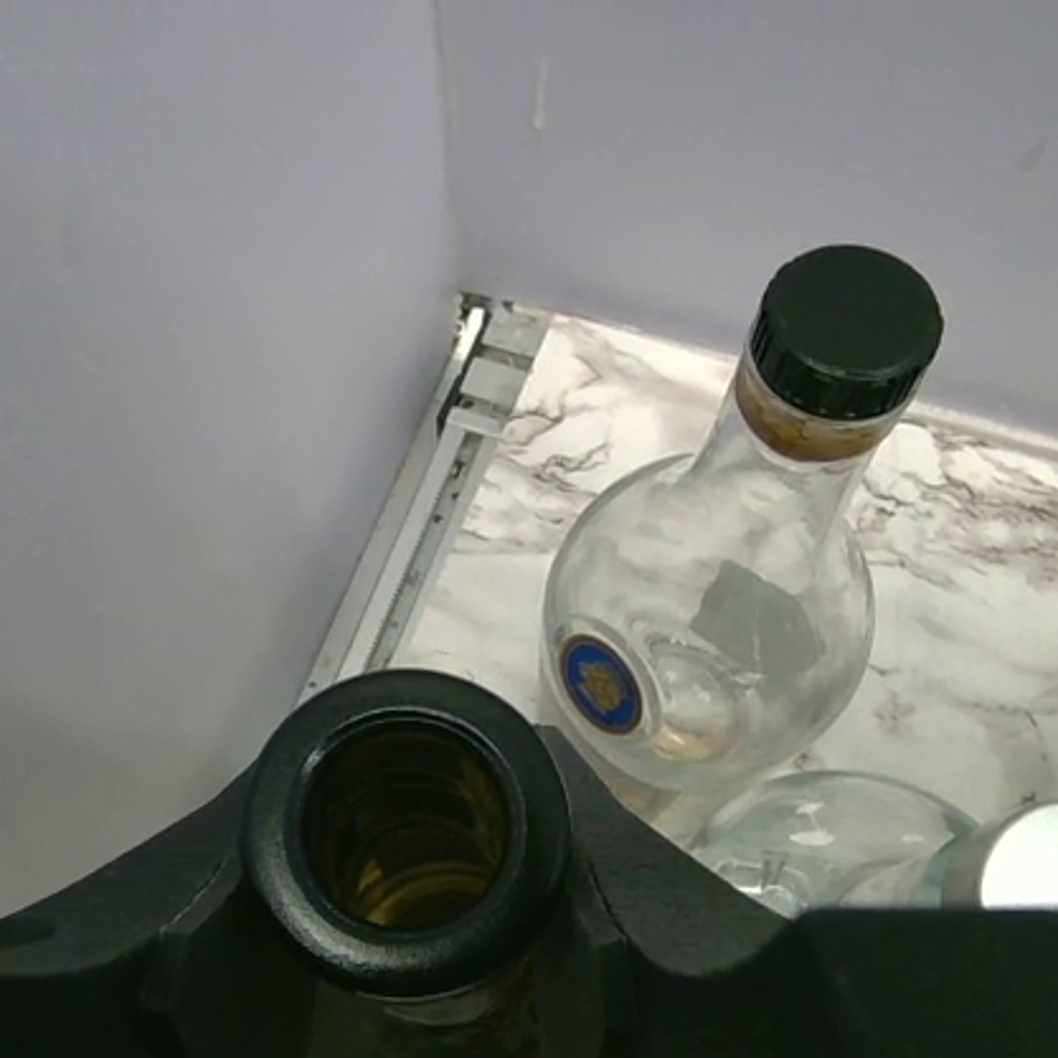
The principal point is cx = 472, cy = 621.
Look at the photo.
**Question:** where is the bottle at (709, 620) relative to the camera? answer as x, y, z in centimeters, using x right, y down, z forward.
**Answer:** (5.6, 0.0, 23.6)

